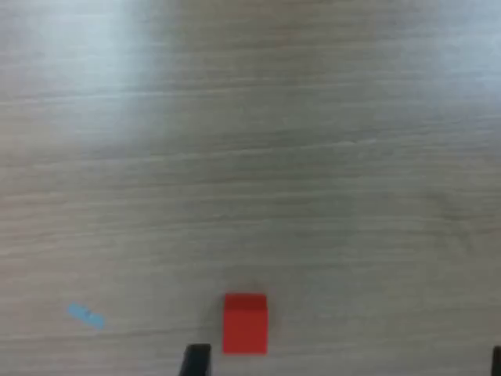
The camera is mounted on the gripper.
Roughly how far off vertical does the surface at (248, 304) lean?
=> 0°
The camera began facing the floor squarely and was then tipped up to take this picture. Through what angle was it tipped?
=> 8°
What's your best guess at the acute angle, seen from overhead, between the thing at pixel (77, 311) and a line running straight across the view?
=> 32°
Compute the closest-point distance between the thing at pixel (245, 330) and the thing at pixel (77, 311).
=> 74 mm
